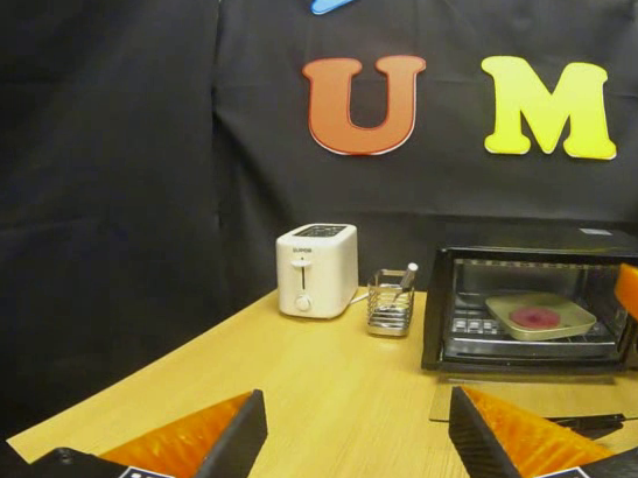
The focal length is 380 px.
Between the spot at column 277, row 83 and the white toaster at column 316, row 269, the distance is 61.7 centimetres.
Between the spot at column 568, row 72 and the spot at column 462, row 93, the distance is 28.8 centimetres.
Between the spot at column 306, row 302 and the spot at column 440, row 29, the distance is 80.3 centimetres.
Between the spot at column 200, row 434 and the spot at column 170, row 426, the distance is 1.2 centimetres.
The white toaster at column 316, row 269 is at a depth of 60.6 centimetres.
